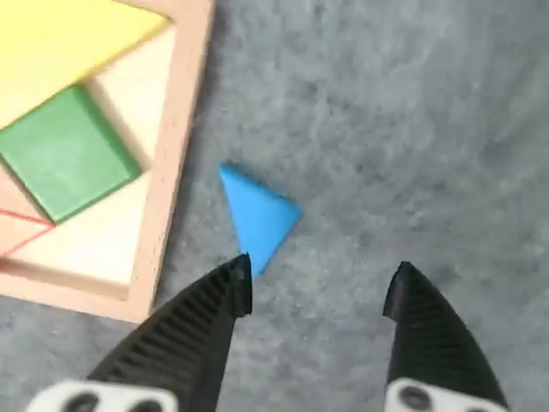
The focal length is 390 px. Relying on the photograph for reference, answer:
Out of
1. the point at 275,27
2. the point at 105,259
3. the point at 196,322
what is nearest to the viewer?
the point at 196,322

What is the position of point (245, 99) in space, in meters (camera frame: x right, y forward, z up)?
(-0.009, 0.136, 0.036)

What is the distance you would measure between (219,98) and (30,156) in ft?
0.22

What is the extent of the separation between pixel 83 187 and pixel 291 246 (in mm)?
78

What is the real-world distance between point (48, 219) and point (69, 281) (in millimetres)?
26

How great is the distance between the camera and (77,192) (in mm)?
134

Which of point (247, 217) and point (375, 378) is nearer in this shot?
point (247, 217)

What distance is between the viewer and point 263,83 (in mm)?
135

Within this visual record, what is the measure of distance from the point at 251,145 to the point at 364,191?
4.6 centimetres

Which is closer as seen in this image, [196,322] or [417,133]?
[196,322]

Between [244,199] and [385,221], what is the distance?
0.184 feet

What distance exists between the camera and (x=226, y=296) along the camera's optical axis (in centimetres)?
10.6

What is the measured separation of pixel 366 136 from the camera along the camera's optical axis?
0.14 m

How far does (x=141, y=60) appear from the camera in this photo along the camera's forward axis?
0.13 m

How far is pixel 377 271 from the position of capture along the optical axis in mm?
157

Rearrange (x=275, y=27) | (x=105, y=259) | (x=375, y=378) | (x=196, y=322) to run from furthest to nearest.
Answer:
(x=375, y=378), (x=105, y=259), (x=275, y=27), (x=196, y=322)

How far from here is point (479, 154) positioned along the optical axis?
14.4cm

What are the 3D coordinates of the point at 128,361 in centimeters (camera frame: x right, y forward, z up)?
(-3.0, 8.2, -3.4)

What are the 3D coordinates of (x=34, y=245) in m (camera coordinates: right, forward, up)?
(-0.089, 0.148, -0.017)

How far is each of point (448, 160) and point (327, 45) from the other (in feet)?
0.20

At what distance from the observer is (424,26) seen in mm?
130

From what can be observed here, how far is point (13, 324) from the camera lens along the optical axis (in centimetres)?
15.9

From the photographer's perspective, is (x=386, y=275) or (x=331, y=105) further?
(x=386, y=275)
